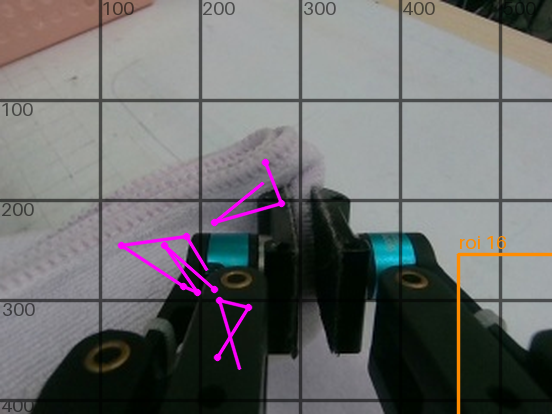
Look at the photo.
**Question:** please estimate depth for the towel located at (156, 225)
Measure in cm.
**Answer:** 15.7

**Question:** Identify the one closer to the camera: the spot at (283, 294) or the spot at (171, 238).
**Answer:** spot at (283, 294)

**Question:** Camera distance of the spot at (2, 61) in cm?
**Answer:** 29.6

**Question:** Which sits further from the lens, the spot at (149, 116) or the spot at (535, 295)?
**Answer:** spot at (149, 116)

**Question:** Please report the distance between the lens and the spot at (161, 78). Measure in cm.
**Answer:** 27.8

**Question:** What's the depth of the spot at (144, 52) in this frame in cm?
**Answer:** 30.0

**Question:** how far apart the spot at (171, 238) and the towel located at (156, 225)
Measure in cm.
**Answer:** 0.9

